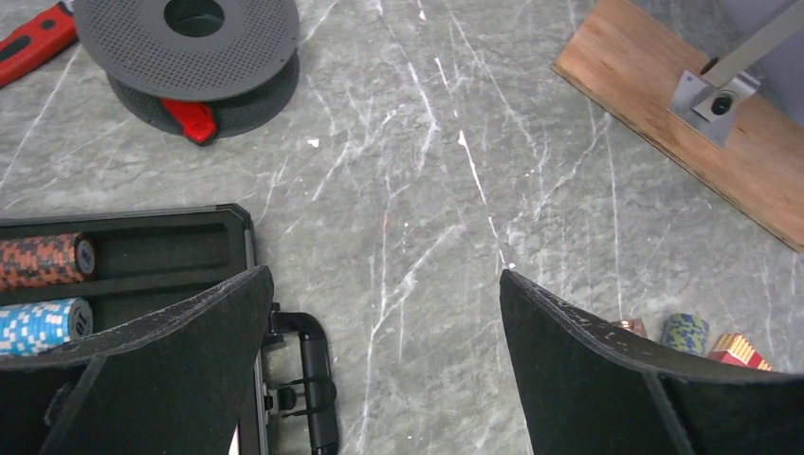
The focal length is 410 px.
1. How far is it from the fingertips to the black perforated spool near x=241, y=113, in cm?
36.6 cm away.
